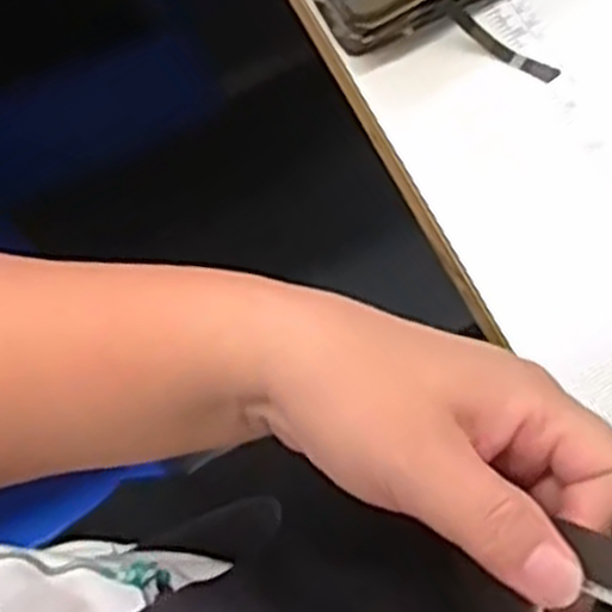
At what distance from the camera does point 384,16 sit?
444 millimetres

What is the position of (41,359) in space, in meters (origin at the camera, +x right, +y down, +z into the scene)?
(-0.082, 0.015, 0.330)

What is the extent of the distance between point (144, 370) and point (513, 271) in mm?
184

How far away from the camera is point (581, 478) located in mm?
288

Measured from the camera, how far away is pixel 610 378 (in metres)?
0.404

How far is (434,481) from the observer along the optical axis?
280 mm

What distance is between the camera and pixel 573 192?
43.3 cm

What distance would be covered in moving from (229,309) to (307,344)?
32 mm

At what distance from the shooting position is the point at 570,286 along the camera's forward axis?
421 mm

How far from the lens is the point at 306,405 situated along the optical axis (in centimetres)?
29.8

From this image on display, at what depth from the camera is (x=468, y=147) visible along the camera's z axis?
0.448 meters

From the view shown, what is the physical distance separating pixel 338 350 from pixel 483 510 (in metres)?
0.065

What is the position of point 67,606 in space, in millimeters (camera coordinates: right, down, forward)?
(-63, 81, 294)

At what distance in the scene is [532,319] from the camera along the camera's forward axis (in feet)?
1.388

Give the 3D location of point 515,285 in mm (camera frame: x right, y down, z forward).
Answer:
(96, -9, 430)
